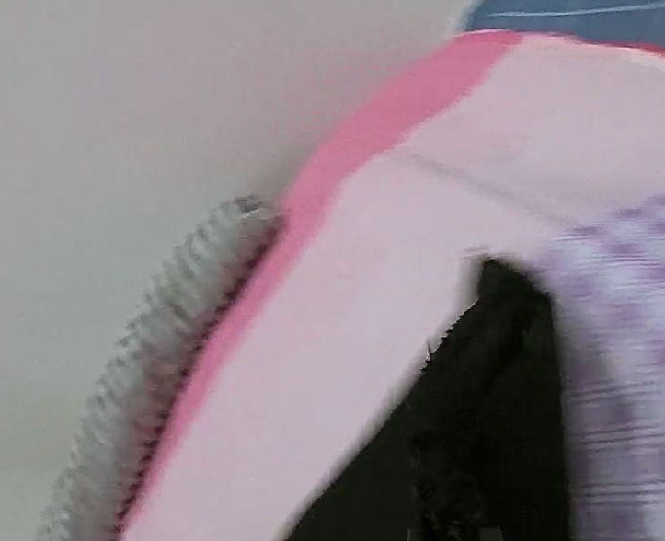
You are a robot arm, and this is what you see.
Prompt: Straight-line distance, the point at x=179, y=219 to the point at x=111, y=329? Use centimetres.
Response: about 15.5 centimetres

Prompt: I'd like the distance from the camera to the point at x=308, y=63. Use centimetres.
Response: about 63.7 centimetres

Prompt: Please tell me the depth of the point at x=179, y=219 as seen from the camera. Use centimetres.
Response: about 64.7 centimetres

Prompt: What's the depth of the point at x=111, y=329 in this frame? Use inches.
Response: about 25.8 inches

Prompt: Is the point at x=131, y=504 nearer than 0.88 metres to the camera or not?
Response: yes

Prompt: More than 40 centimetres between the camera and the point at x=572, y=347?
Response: no

